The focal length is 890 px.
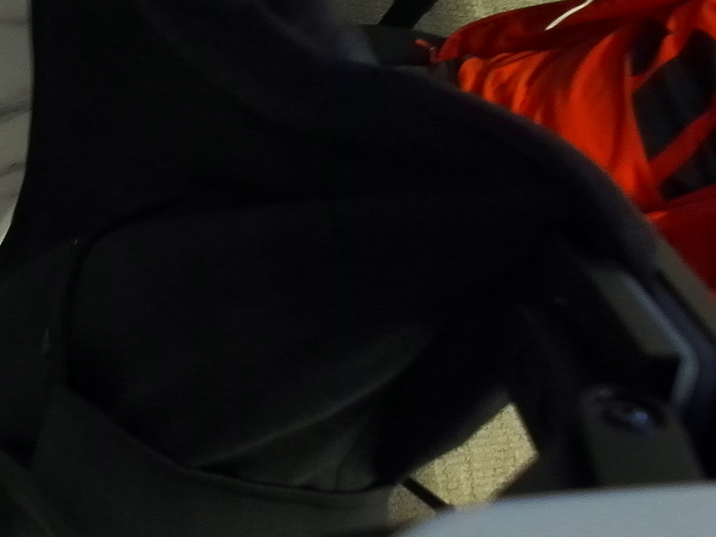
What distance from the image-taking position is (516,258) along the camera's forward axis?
0.509 ft

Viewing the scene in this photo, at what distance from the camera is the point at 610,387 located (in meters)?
0.120

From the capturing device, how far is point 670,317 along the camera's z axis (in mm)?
136

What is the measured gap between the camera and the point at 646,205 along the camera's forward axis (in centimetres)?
111.8

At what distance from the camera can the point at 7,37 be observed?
0.666 metres

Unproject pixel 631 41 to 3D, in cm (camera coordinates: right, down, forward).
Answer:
(33.4, -28.1, 118.8)

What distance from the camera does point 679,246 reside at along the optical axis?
1119mm

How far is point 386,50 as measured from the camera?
133.7 centimetres

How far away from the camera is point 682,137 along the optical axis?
1.116 meters

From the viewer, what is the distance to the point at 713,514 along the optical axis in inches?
3.15
